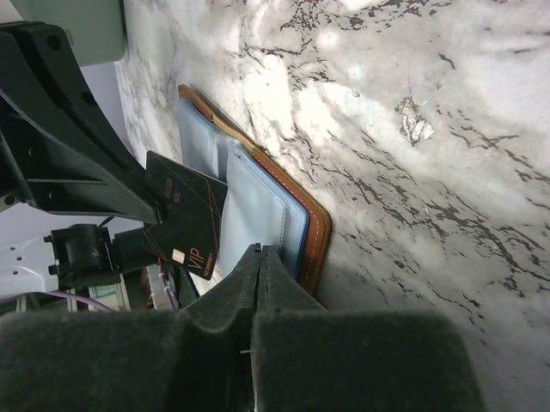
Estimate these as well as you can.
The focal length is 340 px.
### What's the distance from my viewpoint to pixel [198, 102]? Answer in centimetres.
about 19.5 centimetres

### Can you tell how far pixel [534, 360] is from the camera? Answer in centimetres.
about 6.8 centimetres

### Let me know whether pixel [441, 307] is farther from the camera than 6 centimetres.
yes

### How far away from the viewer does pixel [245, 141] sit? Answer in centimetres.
about 16.1 centimetres

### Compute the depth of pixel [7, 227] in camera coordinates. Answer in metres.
about 0.701 metres

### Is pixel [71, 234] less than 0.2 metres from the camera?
no

